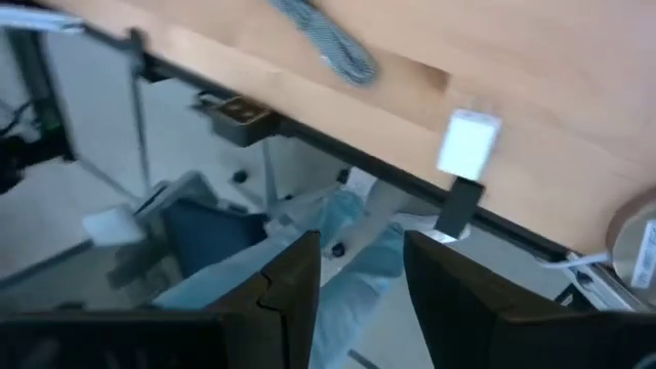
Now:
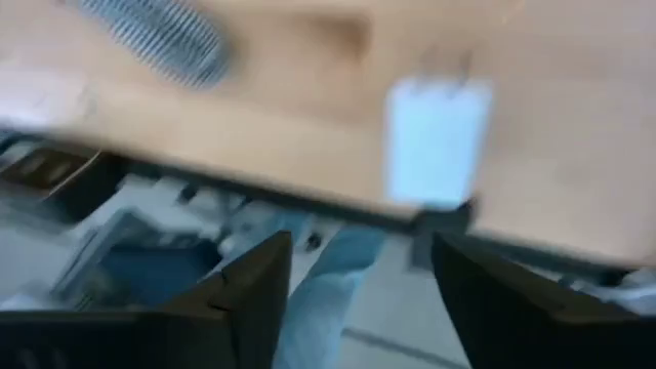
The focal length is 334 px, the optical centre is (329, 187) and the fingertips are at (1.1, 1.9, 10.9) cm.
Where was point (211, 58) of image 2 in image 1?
[369, 76]
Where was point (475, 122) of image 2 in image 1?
[490, 137]
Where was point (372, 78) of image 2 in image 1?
[444, 105]
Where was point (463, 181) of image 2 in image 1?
[477, 173]
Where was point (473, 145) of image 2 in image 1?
[487, 148]
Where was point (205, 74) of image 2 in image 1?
[358, 83]
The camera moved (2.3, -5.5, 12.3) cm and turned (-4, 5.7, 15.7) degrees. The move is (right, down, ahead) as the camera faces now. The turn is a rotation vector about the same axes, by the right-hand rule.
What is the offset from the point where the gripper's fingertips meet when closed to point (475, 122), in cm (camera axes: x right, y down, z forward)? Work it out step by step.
Match in image 1: (490, 137)
Lens distortion: small
Corrected for the turn = (490, 137) rotated by (4, -5.7, -15.7) degrees = (432, 79)
Shift in x = 432 - 475 = -43 px
Pixels from centre = 432 - 329 = 103 px
Depth = (focal length × move right - pixels from centre × move ahead) / shift = (334 × 2.3 - 103 × 12.3) / (-43) = (768.2 - 1266.9) / (-43) = -498.7 / (-43) = 11.6 cm
Right of the camera = (x - centre x) × depth / focal length = (475 - 329) × 11.6 / 334 = 5.1 cm
Down from the camera = (y - centre y) × depth / focal length = (122 - 187) × 11.6 / 334 = -2.3 cm
From the fingertips = (right, down, depth) - fingertips = (5.1, -2.3, 11.6) - (1.1, 1.9, 10.9) = (4.0, -4.2, 0.7) cm
Between the fingers? no
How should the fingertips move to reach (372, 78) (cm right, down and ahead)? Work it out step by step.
Match in image 1: (444, 105)
Lens distortion: small
Corrected for the turn = (444, 105) rotated by (4, -5.7, -15.7) degrees = (381, 59)
Shift in y = 59 - 78 = -19 px
Pixels from centre = 59 - 187 = -128 px
Depth = (focal length × move down - pixels from centre × move ahead) / shift = (334 × (-5.5) - (-128) × 12.3) / (-19) = (-1837 - (-1574.4)) / (-19) = -262.6 / (-19) = 13.8 cm
Right of the camera = (x - centre x) × depth / focal length = (372 - 329) × 13.8 / 334 = 1.8 cm
Down from the camera = (y - centre y) × depth / focal length = (78 - 187) × 13.8 / 334 = -4.5 cm
From the fingertips = (right, down, depth) - fingertips = (1.8, -4.5, 13.8) - (1.1, 1.9, 10.9) = (0.7, -6.4, 2.9) cm
Between the fingers? no
